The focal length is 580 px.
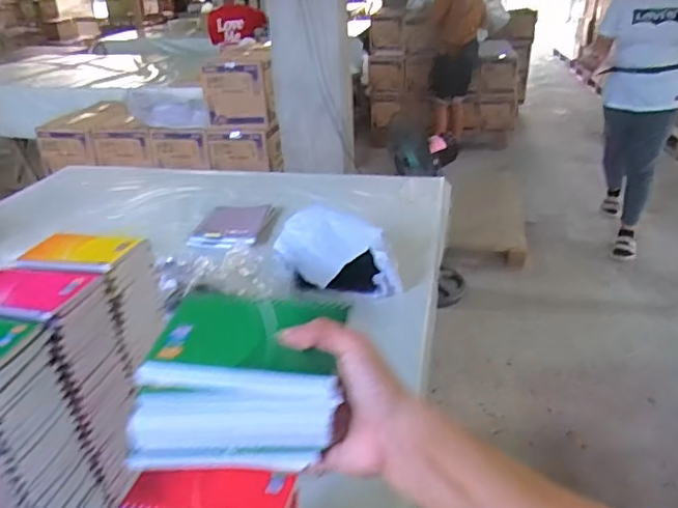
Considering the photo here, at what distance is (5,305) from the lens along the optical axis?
598mm

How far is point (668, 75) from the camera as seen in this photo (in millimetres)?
2453

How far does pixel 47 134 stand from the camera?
2488mm

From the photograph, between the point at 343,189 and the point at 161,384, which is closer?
the point at 161,384

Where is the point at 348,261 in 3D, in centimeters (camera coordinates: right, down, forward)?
(1.8, 1.4, 107.3)

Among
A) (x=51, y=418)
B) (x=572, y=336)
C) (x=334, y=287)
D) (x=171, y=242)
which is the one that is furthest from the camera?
(x=572, y=336)

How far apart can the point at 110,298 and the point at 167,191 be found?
1043 millimetres

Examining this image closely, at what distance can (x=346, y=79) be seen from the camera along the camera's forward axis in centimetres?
221.6

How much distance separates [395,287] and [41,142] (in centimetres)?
206.8

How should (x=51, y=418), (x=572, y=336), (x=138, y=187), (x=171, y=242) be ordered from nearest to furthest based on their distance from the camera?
(x=51, y=418) < (x=171, y=242) < (x=138, y=187) < (x=572, y=336)

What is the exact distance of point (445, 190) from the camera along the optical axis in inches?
62.21

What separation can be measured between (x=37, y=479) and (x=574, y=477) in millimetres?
1544

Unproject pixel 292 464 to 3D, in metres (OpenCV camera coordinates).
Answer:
(-0.031, 0.144, 0.393)

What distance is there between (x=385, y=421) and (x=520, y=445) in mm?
1556

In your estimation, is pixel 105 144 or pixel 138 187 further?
pixel 105 144

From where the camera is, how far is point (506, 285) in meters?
2.400

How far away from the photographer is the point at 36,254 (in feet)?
2.311

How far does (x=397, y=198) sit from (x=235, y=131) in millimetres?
1114

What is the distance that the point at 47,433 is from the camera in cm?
58.0

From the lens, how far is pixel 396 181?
1578mm

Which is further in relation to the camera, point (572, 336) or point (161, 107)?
point (161, 107)

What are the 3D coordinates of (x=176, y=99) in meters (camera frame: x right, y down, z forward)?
(-0.739, -0.706, 2.624)

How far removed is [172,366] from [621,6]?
8.957 ft
